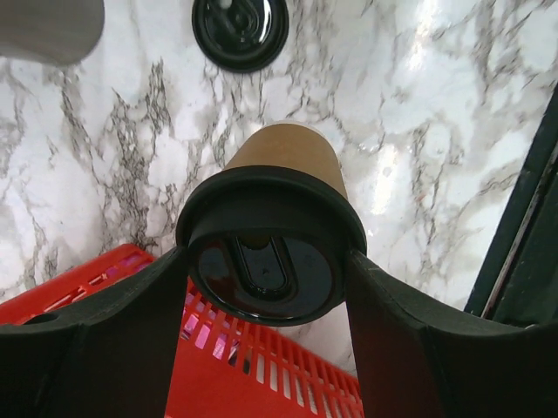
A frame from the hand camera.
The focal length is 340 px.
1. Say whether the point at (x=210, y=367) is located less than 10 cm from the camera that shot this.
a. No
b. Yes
a
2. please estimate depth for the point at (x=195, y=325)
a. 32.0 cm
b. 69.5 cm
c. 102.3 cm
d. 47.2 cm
a
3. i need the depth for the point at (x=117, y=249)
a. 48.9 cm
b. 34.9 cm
b
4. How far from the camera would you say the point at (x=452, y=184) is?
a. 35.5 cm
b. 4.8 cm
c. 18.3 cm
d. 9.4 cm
a
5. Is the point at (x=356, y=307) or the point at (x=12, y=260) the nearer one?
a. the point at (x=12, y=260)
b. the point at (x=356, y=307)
b
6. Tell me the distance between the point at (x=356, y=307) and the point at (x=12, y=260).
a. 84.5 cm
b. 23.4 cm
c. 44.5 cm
c
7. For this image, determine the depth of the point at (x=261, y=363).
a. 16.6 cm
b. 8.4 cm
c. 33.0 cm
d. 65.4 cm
c
